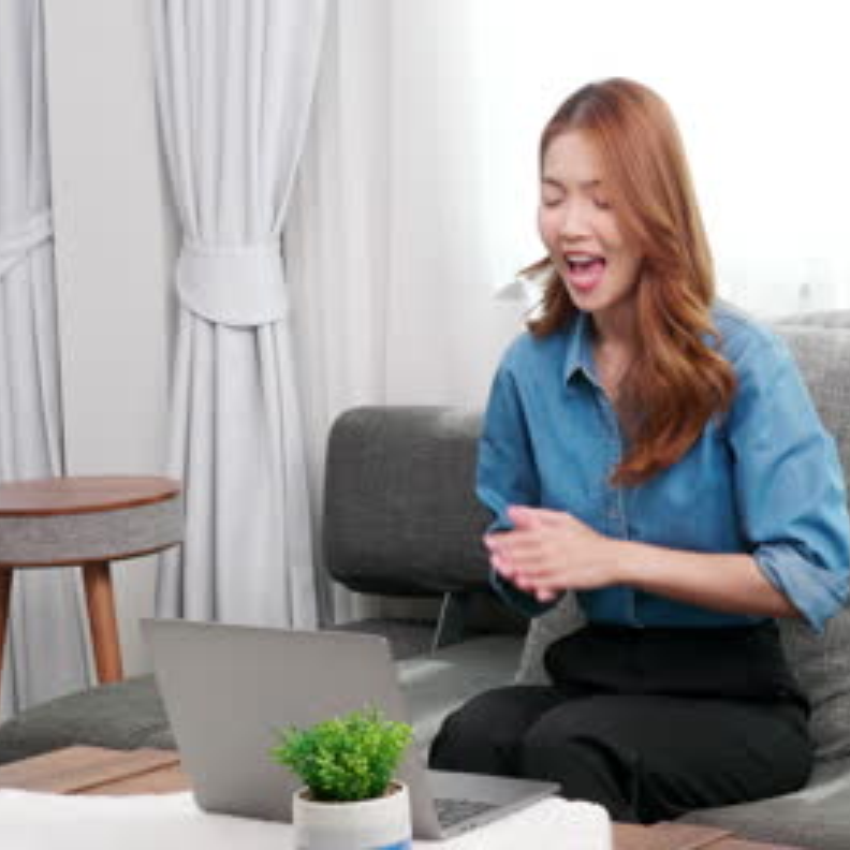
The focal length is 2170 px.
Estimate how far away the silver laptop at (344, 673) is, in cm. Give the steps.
Endpoints: (174, 740), (553, 787)
Physical size: about 30.3 cm
Apparent size = sqrt((553 - 174)^2 + (787 - 740)^2) = 382 px
Distance from the camera = focal length * physical size / apparent size = 2170 * 30.3 / 382 = 172.1 cm
